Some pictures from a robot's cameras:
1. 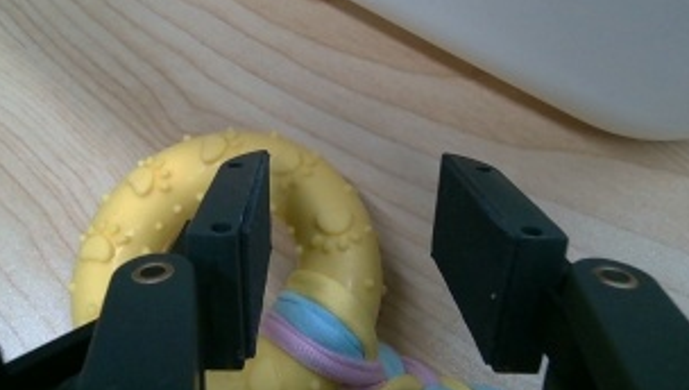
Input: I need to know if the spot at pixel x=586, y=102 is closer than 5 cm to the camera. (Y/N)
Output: N
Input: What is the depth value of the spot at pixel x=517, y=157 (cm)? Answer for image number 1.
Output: 13.7 cm
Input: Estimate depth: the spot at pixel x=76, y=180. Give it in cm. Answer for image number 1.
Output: 13.3 cm
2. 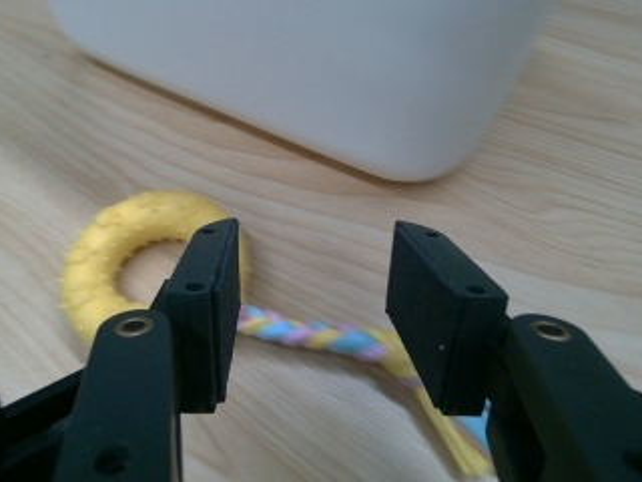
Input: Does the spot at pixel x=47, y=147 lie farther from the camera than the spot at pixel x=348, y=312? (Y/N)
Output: Y
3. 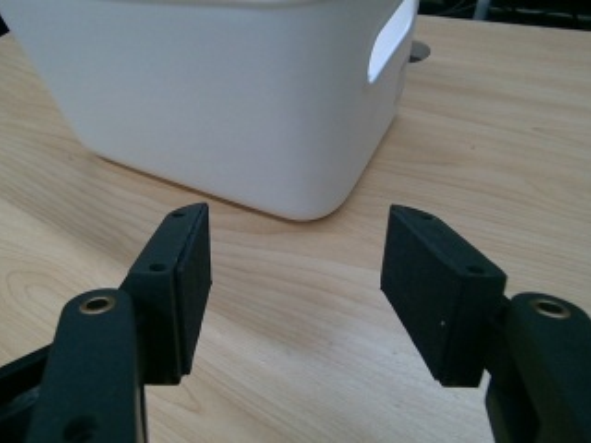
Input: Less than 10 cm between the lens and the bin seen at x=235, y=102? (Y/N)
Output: N
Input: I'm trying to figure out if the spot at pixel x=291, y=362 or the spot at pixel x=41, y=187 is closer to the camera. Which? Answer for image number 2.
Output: the spot at pixel x=291, y=362
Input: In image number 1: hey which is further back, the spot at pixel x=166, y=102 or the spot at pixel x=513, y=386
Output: the spot at pixel x=166, y=102
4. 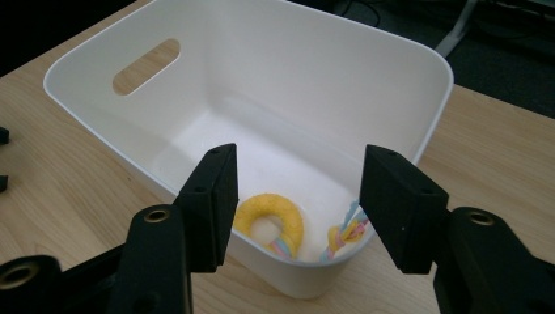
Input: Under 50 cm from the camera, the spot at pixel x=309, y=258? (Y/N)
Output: Y
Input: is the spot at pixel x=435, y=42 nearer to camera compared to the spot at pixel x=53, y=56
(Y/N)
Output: N
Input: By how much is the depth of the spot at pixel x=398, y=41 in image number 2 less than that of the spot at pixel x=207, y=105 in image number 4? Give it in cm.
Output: 23.0 cm
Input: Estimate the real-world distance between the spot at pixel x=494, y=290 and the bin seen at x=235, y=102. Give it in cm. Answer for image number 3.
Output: 16.3 cm
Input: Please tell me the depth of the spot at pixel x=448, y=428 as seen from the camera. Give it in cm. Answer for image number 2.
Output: 13.5 cm
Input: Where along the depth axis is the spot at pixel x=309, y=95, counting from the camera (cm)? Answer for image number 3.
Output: 19.0 cm
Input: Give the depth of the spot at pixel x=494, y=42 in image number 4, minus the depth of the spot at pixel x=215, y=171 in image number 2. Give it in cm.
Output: 110.2 cm
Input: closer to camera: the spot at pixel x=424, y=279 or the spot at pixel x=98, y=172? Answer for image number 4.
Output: the spot at pixel x=424, y=279
